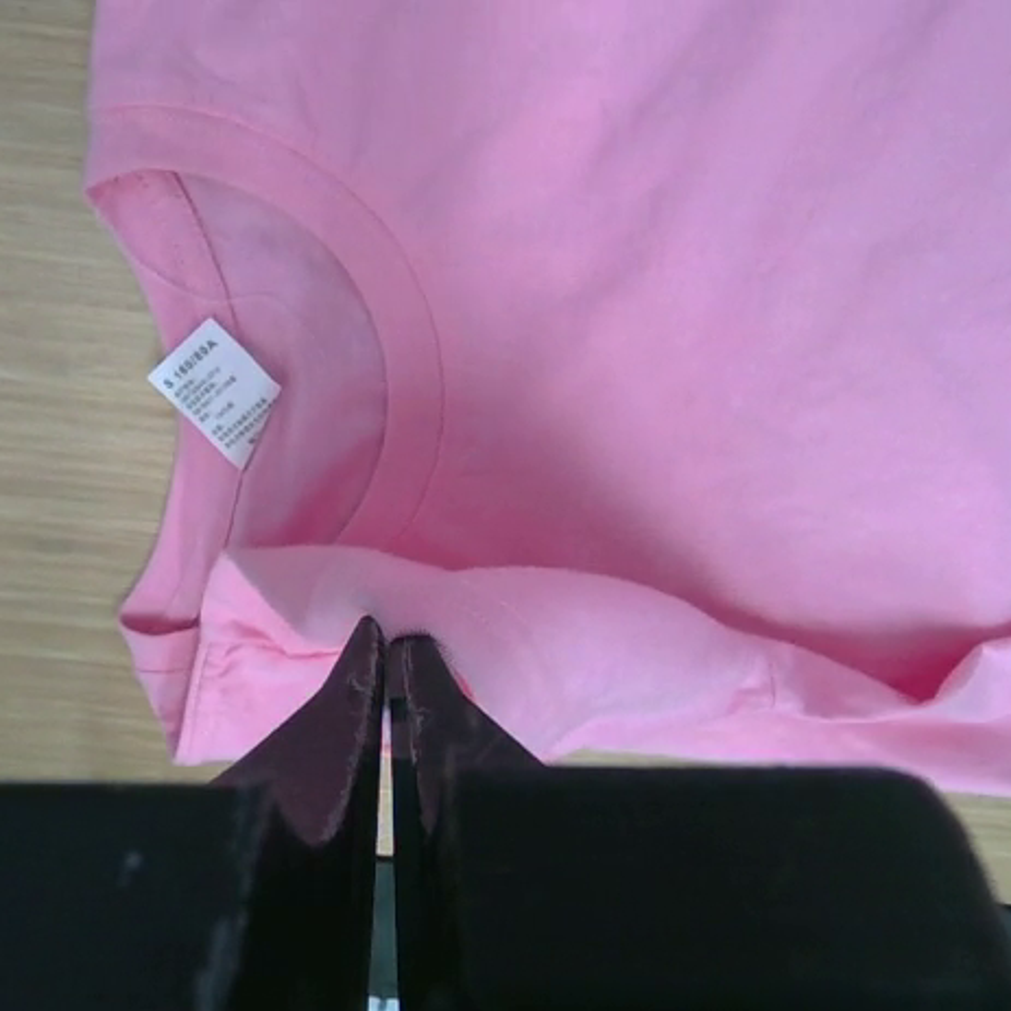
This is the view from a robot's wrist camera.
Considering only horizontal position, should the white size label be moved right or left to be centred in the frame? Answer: right
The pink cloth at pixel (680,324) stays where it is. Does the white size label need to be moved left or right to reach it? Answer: right
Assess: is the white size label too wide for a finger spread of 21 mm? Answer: yes
